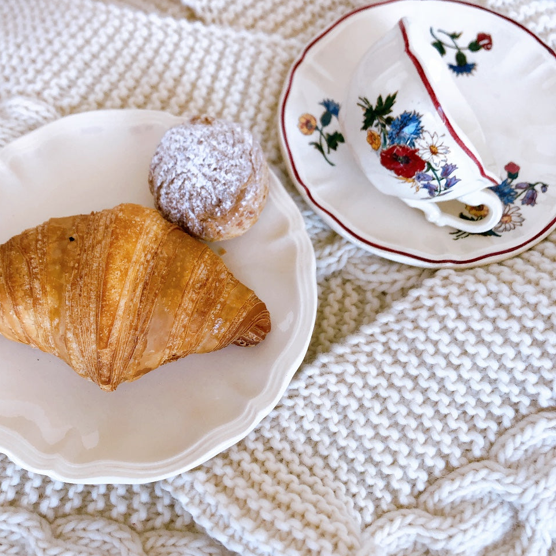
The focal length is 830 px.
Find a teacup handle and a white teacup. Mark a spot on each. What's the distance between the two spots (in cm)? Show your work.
Teacup handle: at (460, 222), depth ≈ 42.5 cm
White teacup: at (418, 130), depth ≈ 39.8 cm
Gap in the image plane ≈ 5.0 cm
Depth gap = 42.5 - 39.8 = 2.7 cm
Total distance = √(gap in the image plane² + depth gap²) = √(5.0² + 2.7²) = 5.7 cm
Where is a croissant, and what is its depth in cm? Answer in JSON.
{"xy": [111, 293], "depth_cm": 38.0}
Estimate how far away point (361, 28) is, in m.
0.47
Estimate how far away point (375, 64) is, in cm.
40.9
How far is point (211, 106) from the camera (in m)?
0.47
